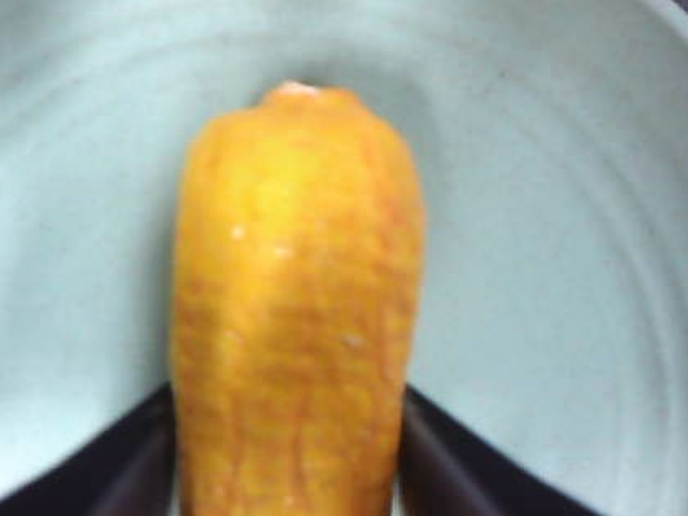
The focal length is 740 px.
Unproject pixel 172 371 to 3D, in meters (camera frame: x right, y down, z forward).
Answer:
(-0.027, 0.018, 0.113)

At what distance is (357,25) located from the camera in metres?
0.133

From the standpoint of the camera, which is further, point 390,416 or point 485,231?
point 485,231

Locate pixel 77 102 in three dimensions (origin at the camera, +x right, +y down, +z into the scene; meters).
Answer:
(-0.048, -0.028, 0.130)

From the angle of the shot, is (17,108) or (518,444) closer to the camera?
(17,108)

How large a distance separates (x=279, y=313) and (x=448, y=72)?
61mm

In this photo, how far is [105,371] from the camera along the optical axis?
0.138 meters

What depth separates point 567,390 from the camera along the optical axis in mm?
150

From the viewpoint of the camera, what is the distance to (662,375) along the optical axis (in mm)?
149

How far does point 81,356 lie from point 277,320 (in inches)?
2.14

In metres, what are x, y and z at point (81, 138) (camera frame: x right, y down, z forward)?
(-0.048, -0.022, 0.132)

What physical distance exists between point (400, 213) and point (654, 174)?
0.187 ft

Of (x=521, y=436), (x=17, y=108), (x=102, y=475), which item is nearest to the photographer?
(x=102, y=475)

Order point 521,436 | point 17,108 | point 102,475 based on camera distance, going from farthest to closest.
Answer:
point 521,436
point 17,108
point 102,475

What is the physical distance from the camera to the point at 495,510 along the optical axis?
0.090 m

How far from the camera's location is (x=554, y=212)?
5.68 inches

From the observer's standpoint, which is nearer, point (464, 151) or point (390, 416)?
point (390, 416)

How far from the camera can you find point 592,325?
148mm

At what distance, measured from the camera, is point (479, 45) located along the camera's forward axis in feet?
0.441

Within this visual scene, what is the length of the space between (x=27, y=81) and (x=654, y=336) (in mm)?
126

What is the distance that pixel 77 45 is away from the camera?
4.93 inches

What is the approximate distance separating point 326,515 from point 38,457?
0.066 meters

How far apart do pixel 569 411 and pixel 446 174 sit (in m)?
0.053
